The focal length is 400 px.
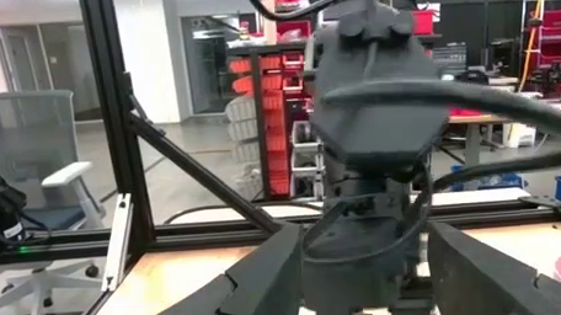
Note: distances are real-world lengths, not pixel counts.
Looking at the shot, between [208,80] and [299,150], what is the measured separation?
3.032m

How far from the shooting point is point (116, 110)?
62.3 centimetres

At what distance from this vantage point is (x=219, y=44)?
489.7 cm

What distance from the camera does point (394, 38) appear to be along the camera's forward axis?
0.207 m

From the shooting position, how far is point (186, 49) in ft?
16.186

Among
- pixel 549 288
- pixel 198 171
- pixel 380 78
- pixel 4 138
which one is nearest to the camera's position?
pixel 549 288

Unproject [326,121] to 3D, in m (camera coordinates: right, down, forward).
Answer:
(0.023, -0.018, 0.194)

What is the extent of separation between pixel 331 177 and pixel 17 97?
88.73 inches

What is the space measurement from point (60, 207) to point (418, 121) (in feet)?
6.853

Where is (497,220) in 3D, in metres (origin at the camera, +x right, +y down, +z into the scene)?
(0.362, 0.105, 0.621)

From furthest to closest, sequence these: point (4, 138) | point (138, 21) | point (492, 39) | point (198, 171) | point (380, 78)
1. point (138, 21)
2. point (492, 39)
3. point (4, 138)
4. point (198, 171)
5. point (380, 78)

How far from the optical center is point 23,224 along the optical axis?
73.0 centimetres

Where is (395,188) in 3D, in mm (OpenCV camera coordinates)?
(67, 18, 225)

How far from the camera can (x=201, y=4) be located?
4.813m

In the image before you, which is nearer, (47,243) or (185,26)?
(47,243)

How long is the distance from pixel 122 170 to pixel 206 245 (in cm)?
17.4

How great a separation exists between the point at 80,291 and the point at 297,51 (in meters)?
1.706

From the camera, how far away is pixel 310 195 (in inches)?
95.36

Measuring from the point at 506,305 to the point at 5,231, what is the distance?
805 millimetres

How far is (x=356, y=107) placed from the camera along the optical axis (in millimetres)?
189

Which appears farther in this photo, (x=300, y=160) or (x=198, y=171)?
(x=300, y=160)

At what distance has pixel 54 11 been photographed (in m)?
4.743
